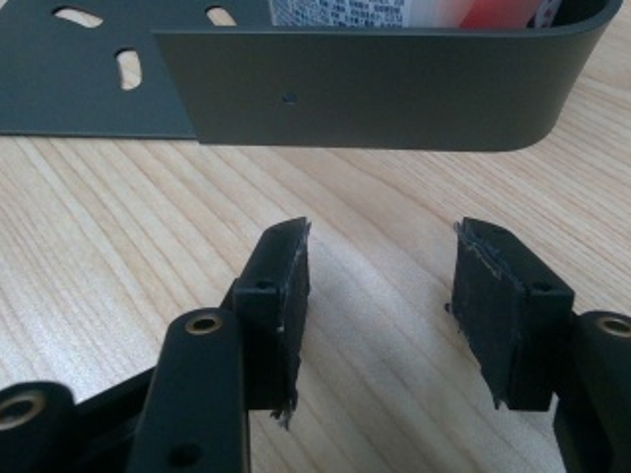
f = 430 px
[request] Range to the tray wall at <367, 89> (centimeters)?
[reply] 11.7
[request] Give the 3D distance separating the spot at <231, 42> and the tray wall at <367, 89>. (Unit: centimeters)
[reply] 3.7
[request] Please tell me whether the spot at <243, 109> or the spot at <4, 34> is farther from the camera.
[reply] spot at <4, 34>
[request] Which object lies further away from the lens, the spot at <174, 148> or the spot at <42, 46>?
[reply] spot at <42, 46>
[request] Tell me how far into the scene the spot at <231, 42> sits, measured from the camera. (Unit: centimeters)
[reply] 10.8
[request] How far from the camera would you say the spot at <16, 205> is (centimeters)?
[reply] 13.5
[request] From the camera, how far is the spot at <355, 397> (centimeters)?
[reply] 9.9
